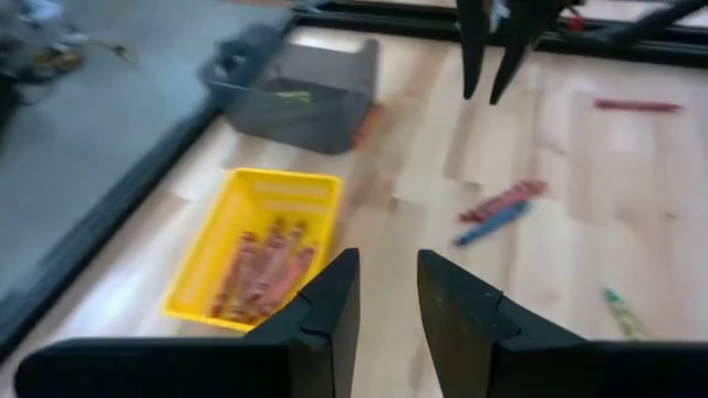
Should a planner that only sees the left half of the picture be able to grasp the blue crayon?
no
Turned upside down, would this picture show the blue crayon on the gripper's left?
yes
